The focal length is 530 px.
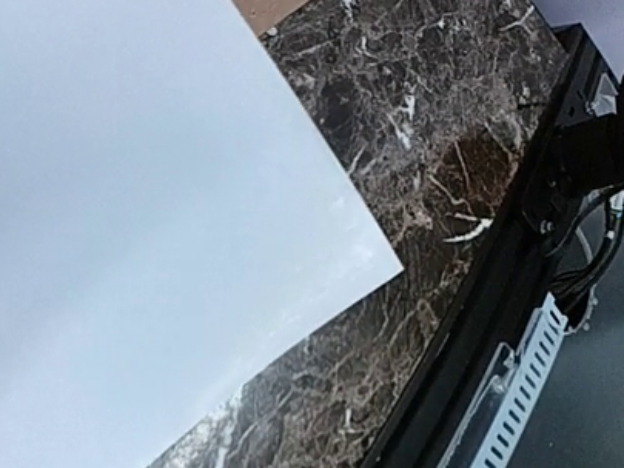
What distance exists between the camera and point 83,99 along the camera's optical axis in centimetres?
24.7

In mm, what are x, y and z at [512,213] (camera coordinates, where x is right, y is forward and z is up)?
(162, 409, 19)

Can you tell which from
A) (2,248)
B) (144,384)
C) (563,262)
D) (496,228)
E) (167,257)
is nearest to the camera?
(2,248)

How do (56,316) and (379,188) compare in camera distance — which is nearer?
(56,316)

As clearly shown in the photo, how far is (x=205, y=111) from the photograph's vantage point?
281mm

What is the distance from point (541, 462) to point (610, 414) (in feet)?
0.425

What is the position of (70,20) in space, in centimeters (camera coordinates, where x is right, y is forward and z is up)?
(-12.7, 24.8, 11.7)

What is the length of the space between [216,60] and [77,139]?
92 millimetres

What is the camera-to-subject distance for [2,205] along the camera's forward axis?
8.54 inches

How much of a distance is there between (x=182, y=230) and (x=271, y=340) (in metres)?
0.077

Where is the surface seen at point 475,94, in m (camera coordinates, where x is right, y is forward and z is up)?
(0.133, 0.409, 0.115)

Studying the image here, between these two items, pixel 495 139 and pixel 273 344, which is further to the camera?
pixel 495 139

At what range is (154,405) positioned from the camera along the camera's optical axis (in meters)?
0.239

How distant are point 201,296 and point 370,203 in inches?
5.00

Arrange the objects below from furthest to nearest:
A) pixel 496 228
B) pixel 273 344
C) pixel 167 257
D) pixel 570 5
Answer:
pixel 570 5, pixel 496 228, pixel 273 344, pixel 167 257

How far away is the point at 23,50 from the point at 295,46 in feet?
0.542

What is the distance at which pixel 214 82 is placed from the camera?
11.28 inches

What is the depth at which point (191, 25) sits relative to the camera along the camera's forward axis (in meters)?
0.284

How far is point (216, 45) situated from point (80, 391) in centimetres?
20.1

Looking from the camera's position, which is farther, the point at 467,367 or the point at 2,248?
the point at 467,367

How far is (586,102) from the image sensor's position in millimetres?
497

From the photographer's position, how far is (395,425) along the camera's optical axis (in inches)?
12.50

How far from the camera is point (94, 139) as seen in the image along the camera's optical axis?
0.247 meters
